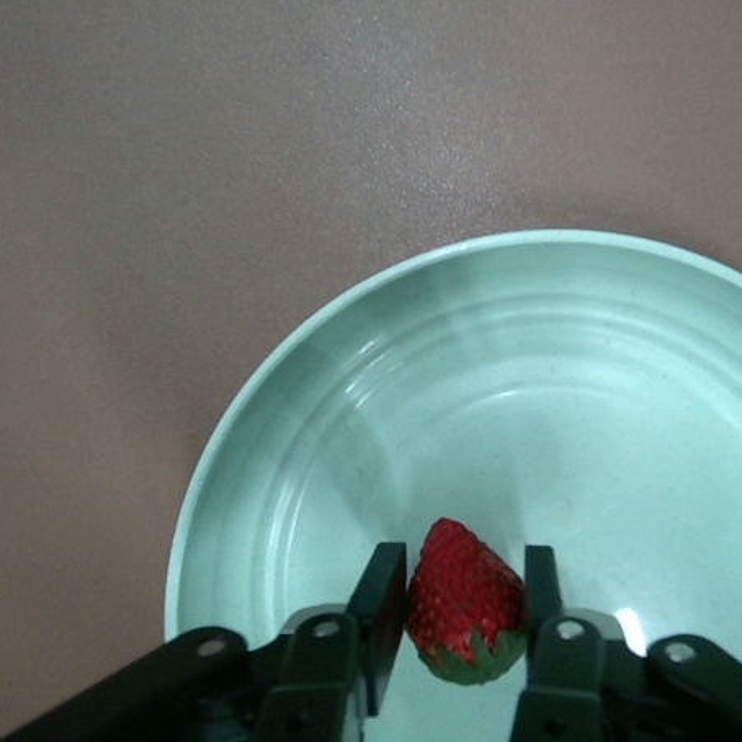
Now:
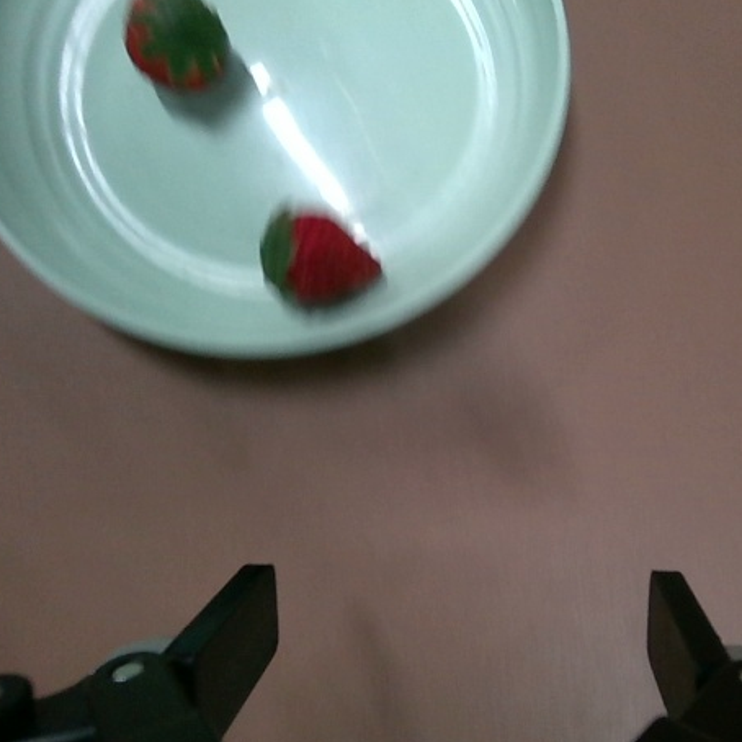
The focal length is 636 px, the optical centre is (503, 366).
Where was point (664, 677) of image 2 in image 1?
on the gripper
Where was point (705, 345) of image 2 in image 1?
out of view
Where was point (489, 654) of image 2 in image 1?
out of view
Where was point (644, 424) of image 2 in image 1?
out of view
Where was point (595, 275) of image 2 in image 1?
out of view
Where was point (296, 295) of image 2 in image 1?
out of view
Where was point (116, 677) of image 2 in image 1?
on the gripper
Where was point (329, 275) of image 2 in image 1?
out of view
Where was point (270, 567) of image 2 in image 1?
on the gripper
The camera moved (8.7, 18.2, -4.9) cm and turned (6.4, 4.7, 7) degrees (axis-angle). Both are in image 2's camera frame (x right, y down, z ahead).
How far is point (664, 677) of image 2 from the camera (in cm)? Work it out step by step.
Same point in image 1: it moves with the camera, so can't triangulate
Depth by eye ≈ 13.4 cm
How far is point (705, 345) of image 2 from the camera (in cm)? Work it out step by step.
Same point in image 1: out of view, so can't triangulate
Depth by eye ≈ 22.8 cm
